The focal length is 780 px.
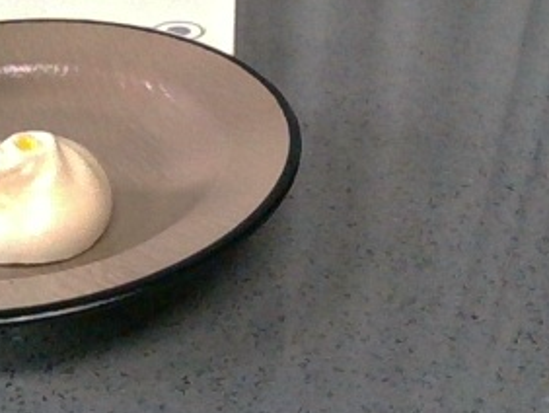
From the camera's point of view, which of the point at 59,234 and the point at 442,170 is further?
the point at 442,170

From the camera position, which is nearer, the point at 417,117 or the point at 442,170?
the point at 442,170

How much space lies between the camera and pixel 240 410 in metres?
0.25

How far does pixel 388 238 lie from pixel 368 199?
1.18 inches

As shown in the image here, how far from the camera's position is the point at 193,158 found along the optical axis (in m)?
0.32

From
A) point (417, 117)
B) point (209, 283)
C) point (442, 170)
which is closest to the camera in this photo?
point (209, 283)

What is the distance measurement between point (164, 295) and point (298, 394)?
0.07 meters

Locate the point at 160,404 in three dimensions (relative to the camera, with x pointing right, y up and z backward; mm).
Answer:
(-37, -63, -250)

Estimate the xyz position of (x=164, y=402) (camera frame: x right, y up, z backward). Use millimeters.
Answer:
(-36, -63, -251)

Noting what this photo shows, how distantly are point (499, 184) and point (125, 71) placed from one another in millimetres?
187

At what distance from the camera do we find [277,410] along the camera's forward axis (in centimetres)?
25.2

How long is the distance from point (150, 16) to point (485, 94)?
0.746 feet

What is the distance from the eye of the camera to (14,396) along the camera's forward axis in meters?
0.25

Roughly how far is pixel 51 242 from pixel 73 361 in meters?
0.04

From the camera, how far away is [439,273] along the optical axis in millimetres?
319

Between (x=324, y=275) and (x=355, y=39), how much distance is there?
26.1 cm

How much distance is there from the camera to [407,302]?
0.30 meters

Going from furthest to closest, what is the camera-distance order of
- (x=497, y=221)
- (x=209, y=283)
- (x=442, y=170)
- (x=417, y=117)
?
(x=417, y=117)
(x=442, y=170)
(x=497, y=221)
(x=209, y=283)

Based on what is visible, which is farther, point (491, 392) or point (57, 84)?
point (57, 84)

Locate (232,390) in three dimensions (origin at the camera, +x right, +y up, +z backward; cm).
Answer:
(-1.4, -6.0, -25.7)

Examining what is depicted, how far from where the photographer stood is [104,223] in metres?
0.27

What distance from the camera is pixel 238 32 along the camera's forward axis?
526 mm

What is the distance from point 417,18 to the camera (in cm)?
57.1
